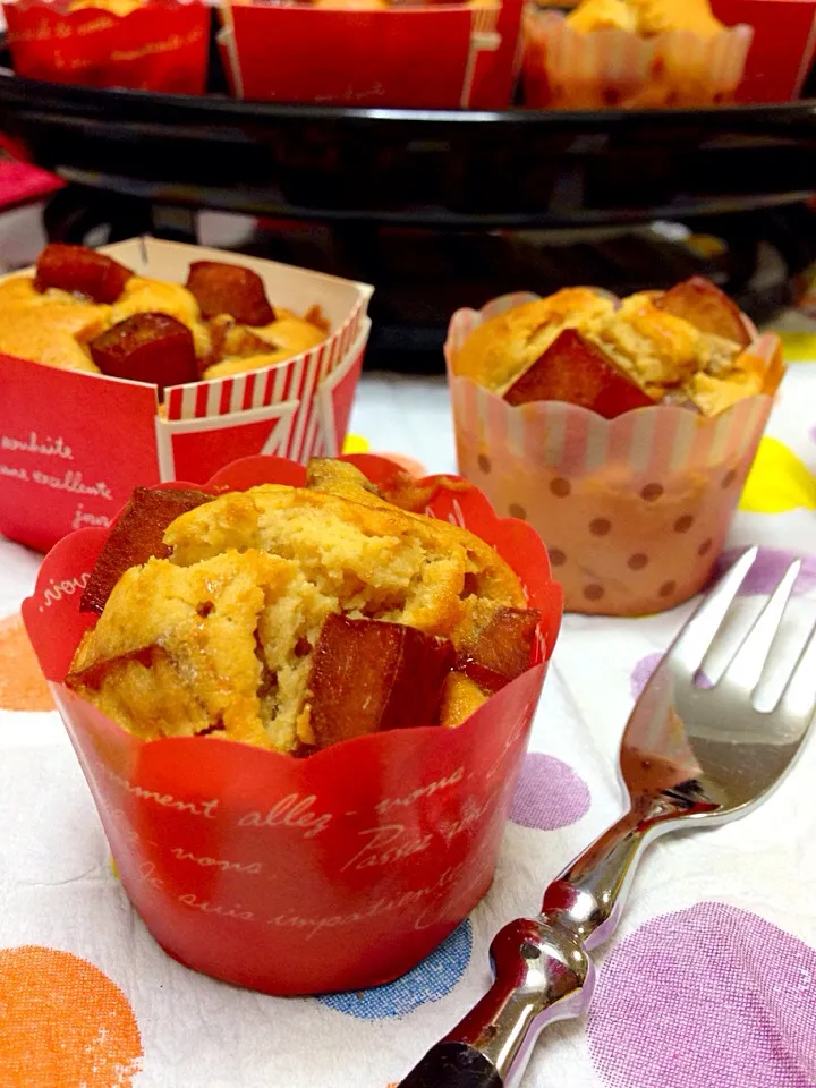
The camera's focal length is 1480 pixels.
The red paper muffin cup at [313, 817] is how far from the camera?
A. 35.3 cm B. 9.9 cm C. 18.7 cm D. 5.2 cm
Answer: C.
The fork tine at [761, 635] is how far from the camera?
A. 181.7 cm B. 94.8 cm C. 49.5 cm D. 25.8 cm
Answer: D.
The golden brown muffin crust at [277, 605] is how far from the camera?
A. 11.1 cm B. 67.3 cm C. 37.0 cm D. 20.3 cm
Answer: D.
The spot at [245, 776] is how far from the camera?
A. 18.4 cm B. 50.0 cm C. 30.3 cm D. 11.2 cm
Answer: A.
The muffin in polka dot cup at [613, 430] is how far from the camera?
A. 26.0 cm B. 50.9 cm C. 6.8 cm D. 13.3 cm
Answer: A.
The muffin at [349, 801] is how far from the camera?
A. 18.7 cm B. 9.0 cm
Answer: A.
